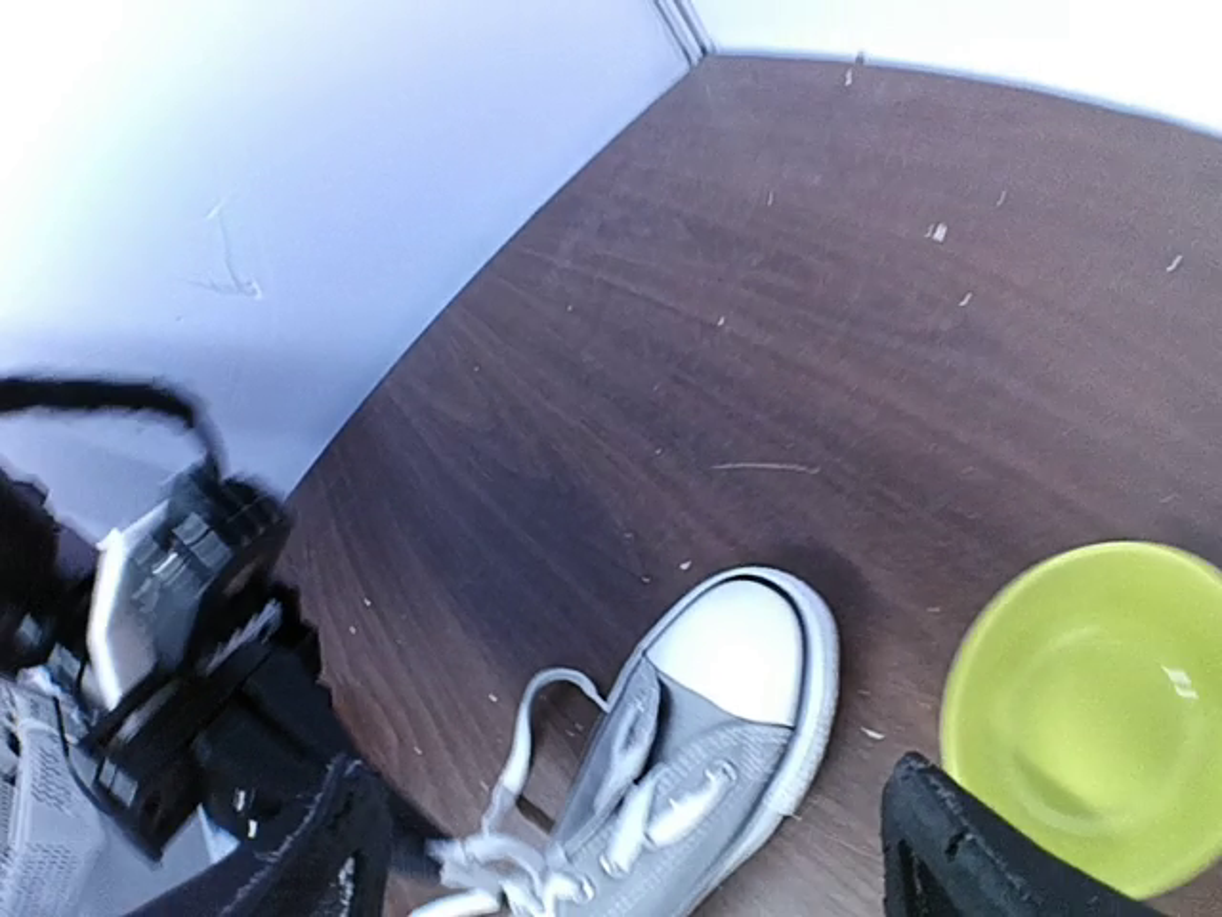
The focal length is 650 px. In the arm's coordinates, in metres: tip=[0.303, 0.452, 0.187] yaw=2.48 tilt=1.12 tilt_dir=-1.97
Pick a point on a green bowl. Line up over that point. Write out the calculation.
Green bowl: at (1083, 686)
Going straight down, the gripper lands at: (844, 827)
Error right in the image ~ 0.099 m
Error up in the image ~ 0.030 m
Image right, in the arm's axes = (cos(yaw), sin(yaw)) = (cos(2.48), sin(2.48)) = (-0.789, 0.614)
Image up, in the arm's axes = (-sin(yaw), cos(yaw)) = (-0.614, -0.789)
Move = error right * image right + error up * image up = 0.099 * (-0.789, 0.614) + 0.030 * (-0.614, -0.789) = (-0.097, 0.037) m
Target = tip + move = (0.303, 0.452) + (-0.097, 0.037) = (0.206, 0.489) m
Distance to move = sqrt((-0.097)**2 + 0.037**2) = 0.104 m
Already lined up (within 0.02 m)? 0.104 >= 0.02, so no
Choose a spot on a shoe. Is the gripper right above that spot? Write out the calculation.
Shoe: at (711, 740)
Going straight down, the gripper lands at: (844, 827)
Error right in the image ~ -0.033 m
Error up in the image ~ 0.035 m
Image right, in the arm's axes = (cos(yaw), sin(yaw)) = (cos(2.48), sin(2.48)) = (-0.789, 0.614)
Image up, in the arm's axes = (-sin(yaw), cos(yaw)) = (-0.614, -0.789)
Move = error right * image right + error up * image up = -0.033 * (-0.789, 0.614) + 0.035 * (-0.614, -0.789) = (0.005, -0.048) m
Target = tip + move = (0.303, 0.452) + (0.005, -0.048) = (0.308, 0.404) m
Distance to move = sqrt(0.005**2 + (-0.048)**2) = 0.048 m
Lined up (within 0.02 m)? 0.048 >= 0.02, so no
